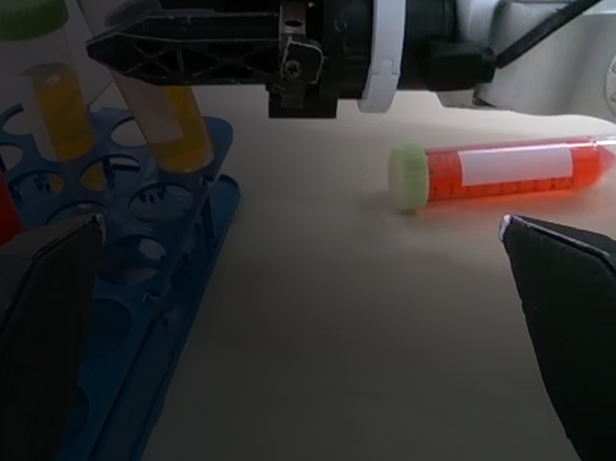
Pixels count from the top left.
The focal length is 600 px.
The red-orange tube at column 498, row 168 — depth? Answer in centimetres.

Approximately 30.4 centimeters

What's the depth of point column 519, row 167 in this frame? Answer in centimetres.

Approximately 30.6 centimeters

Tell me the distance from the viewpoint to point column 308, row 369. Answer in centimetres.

Approximately 24.9 centimeters

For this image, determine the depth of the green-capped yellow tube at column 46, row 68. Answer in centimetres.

Approximately 25.6 centimeters

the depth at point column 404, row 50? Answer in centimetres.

Approximately 22.5 centimeters

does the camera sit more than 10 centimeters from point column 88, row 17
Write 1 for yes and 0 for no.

1

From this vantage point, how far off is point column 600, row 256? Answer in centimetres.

Approximately 8.1 centimeters

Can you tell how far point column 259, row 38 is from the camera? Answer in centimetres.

Approximately 21.2 centimeters

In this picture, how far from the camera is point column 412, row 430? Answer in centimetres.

Approximately 22.8 centimeters

